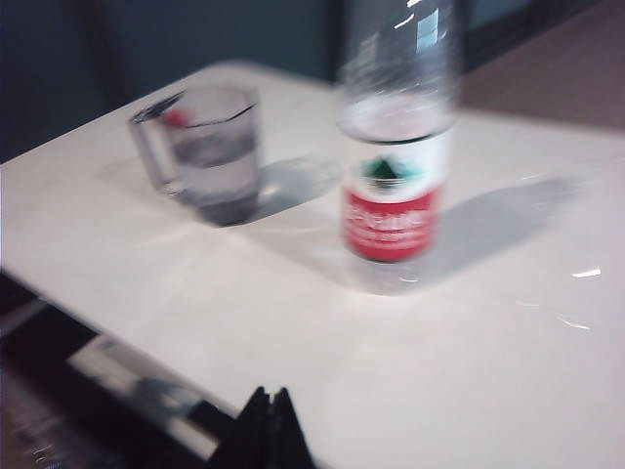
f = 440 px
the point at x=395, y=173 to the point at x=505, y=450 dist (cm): 16.1
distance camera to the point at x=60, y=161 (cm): 52.3
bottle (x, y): x=395, y=147
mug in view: Yes.
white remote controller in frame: No.
